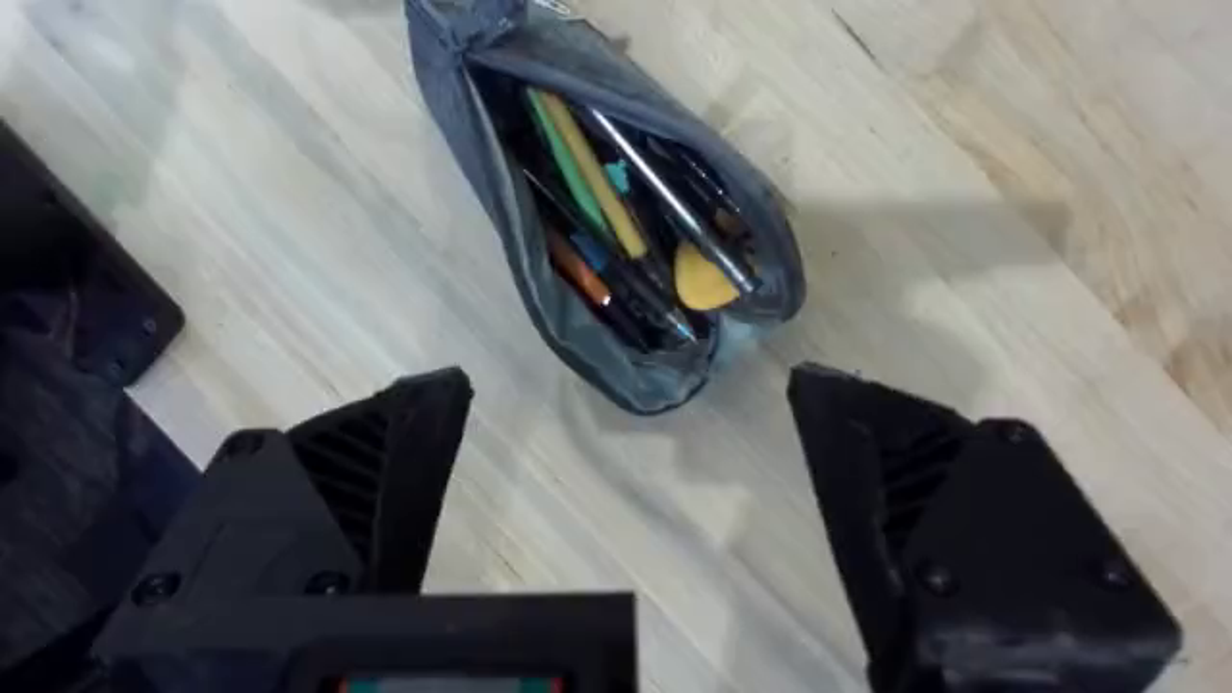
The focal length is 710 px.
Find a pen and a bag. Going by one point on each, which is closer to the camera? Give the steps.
Pen: at (734, 268), depth ~ 33.5 cm
Bag: at (493, 47), depth ~ 27.6 cm
Comparison: 27.6 < 33.5
Answer: bag
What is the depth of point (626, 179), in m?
0.338
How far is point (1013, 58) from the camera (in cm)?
32.8
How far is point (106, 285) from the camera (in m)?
0.421
